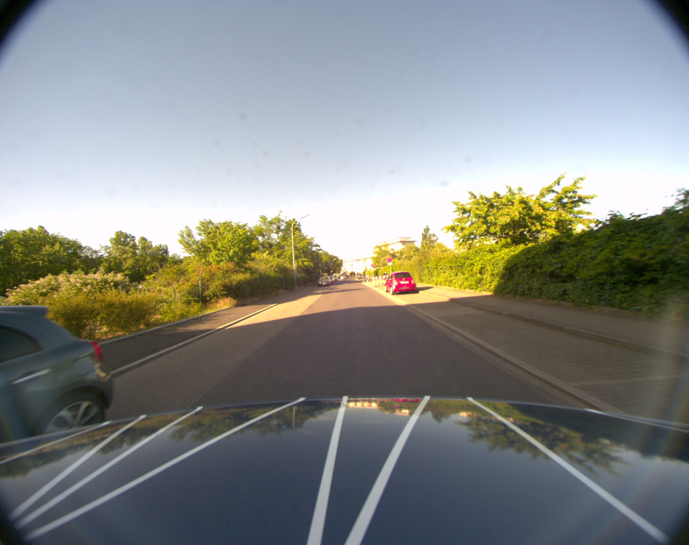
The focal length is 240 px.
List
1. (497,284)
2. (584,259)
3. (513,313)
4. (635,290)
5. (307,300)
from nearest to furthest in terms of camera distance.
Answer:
(635,290)
(584,259)
(513,313)
(497,284)
(307,300)

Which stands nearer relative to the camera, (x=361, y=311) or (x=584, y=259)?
(x=584, y=259)

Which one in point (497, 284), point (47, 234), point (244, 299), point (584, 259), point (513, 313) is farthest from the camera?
point (47, 234)

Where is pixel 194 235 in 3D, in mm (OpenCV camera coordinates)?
(-19699, -5090, 31411)

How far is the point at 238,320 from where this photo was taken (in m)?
10.3

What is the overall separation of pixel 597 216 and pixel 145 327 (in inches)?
757

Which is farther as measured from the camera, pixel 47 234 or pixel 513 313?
pixel 47 234

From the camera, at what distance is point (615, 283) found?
5.74 meters

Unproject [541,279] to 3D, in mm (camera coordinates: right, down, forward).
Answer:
(6470, 137, 8017)

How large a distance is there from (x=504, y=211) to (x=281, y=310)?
455 inches

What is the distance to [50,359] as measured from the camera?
2197 mm

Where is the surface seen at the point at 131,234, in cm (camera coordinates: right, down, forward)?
(-6691, -1267, 7567)

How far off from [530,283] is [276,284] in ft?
59.0

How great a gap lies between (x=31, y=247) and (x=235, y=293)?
68852mm

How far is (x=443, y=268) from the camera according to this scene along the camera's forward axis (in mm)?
16600

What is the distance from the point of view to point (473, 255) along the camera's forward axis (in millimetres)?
11920

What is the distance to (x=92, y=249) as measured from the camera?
7753cm

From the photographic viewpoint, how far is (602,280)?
5993mm

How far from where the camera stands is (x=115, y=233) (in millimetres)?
71528

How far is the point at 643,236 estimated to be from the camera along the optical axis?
17.2 ft

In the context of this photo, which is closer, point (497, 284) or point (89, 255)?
point (497, 284)

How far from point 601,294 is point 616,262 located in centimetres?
106

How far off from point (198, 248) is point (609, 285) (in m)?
37.7
